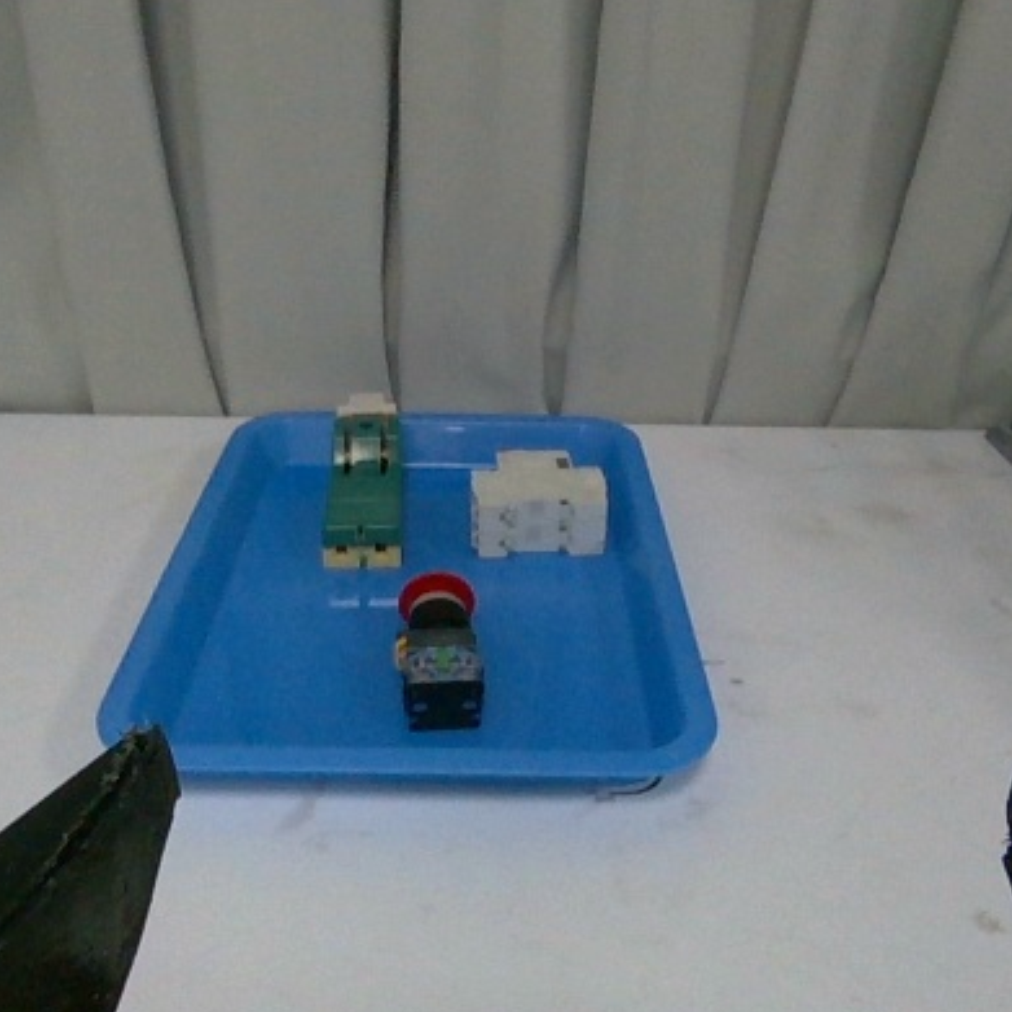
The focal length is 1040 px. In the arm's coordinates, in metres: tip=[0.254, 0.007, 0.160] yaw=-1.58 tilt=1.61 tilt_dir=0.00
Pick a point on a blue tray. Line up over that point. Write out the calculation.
Blue tray: pixel (223, 669)
Where the gripper would land: below the picture
Gap right in the picture ≈ -0.132 m
Gap up in the picture ≈ 0.340 m
Picture right, in the arm's axes = (cos(yaw), sin(yaw)) = (cos(-1.58), sin(-1.58)) = (-0.009, -1.000)
Picture up, in the arm's axes = (-sin(yaw), cos(yaw)) = (1.000, -0.009)
Move = gap right × picture right + gap up × picture up = -0.132 × (-0.009, -1.000) + 0.340 × (1.000, -0.009) = (0.341, 0.129) m
Goal = tip + move = (0.254, 0.007) + (0.341, 0.129) = (0.595, 0.136) m
Distance to move = √(0.341² + 0.129²) = 0.365 m
Already lined up (within 0.02 m)? 0.365 ≥ 0.02, so no
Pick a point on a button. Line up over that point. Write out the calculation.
Button: pixel (443, 656)
Where the gripper would land: below the picture
Gap right in the picture ≈ -0.022 m
Gap up in the picture ≈ 0.315 m
Picture right, in the arm's axes = (cos(yaw), sin(yaw)) = (cos(-1.58), sin(-1.58)) = (-0.009, -1.000)
Picture up, in the arm's axes = (-sin(yaw), cos(yaw)) = (1.000, -0.009)
Move = gap right × picture right + gap up × picture up = -0.022 × (-0.009, -1.000) + 0.315 × (1.000, -0.009) = (0.315, 0.019) m
Goal = tip + move = (0.254, 0.007) + (0.315, 0.019) = (0.569, 0.026) m
Distance to move = √(0.315² + 0.019²) = 0.316 m
Already lined up (within 0.02 m)? 0.316 ≥ 0.02, so no
